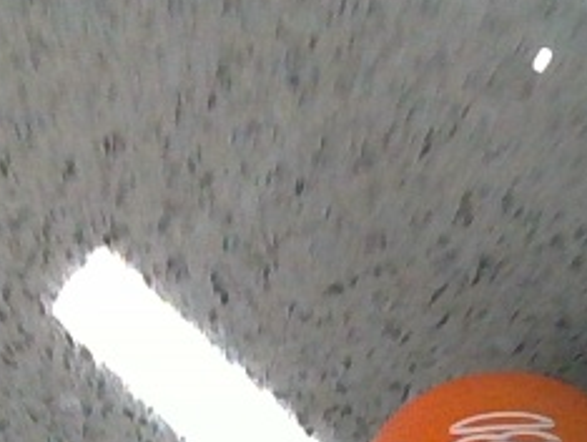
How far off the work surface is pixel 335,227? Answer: Its height is 0 mm.
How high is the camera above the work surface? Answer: It's 189 mm up.
